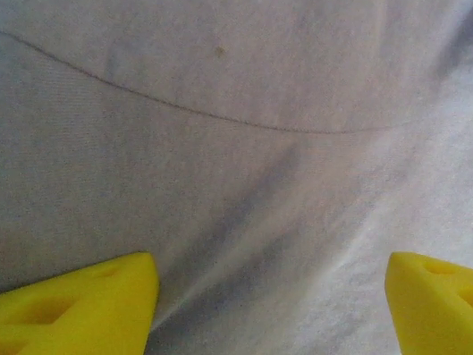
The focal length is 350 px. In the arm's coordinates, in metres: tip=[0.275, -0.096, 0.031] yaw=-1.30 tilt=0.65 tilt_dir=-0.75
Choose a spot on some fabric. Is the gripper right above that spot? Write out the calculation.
Fabric: at (266, 108)
Where the gripper would land: (240, 248)
Gap right in the picture ≈ 0.010 m
Gap up in the picture ≈ 0.043 m
Picture right, in the arm's axes = (cos(yaw), sin(yaw)) = (cos(-1.30), sin(-1.30)) = (0.267, -0.964)
Picture up, in the arm's axes = (-sin(yaw), cos(yaw)) = (0.964, 0.267)
Move = gap right · picture right + gap up · picture up = 0.010 · (0.267, -0.964) + 0.043 · (0.964, 0.267) = (0.044, 0.002) m
Target = tip + move = (0.275, -0.096) + (0.044, 0.002) = (0.319, -0.094) m
Distance to move = √(0.044² + 0.002²) = 0.044 m
Lined up (within 0.02 m)? 0.044 ≥ 0.02, so no
